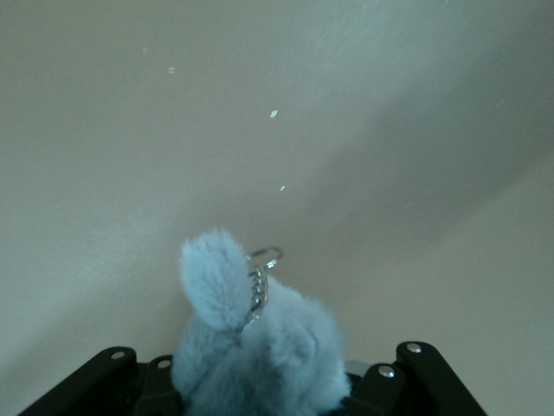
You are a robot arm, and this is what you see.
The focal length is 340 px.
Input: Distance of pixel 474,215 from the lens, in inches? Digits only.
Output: 10.3
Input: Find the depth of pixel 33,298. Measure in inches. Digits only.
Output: 11.6
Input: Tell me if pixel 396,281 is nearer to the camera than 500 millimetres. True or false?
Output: True
